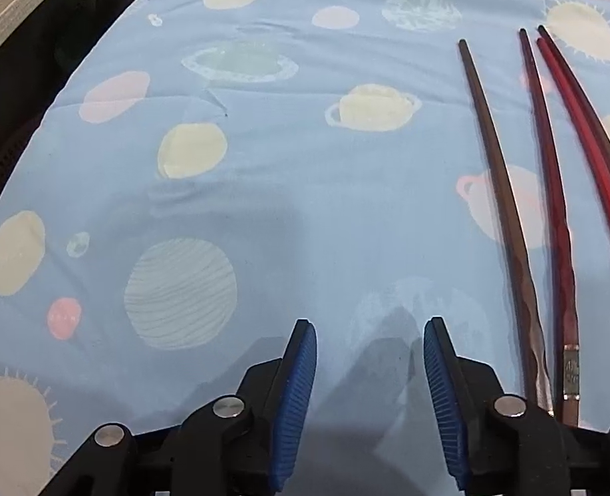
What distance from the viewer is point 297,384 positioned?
0.099 m

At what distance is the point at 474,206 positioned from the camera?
0.504 feet

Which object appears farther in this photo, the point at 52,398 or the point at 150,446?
the point at 52,398

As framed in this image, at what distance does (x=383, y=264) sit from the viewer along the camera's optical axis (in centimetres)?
14.8

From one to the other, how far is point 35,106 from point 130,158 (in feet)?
1.681

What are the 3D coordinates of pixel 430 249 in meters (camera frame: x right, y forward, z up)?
(0.047, 0.148, -0.001)

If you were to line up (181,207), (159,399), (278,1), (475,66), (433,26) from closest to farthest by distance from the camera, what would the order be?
(159,399), (181,207), (475,66), (433,26), (278,1)

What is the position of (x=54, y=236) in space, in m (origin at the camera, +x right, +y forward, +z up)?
(-0.123, 0.173, 0.003)

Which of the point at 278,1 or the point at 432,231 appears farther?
the point at 278,1

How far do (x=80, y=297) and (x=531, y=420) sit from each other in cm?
16.7

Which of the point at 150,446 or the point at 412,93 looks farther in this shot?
the point at 412,93

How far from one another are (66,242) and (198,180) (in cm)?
7.2

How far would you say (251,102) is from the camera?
195 mm

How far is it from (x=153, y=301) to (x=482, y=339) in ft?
0.401

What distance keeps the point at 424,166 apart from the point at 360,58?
0.262 feet

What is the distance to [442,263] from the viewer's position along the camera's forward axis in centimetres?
14.4

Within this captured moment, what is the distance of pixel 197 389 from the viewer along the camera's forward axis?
13.5 cm

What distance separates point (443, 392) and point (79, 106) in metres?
0.247

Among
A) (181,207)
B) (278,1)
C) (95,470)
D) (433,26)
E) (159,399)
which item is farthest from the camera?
(278,1)

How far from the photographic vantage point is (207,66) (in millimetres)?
214

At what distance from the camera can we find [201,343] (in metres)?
0.142

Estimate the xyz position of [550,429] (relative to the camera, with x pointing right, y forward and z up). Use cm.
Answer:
(4.6, 6.4, -3.7)

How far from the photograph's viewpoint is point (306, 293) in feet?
0.479
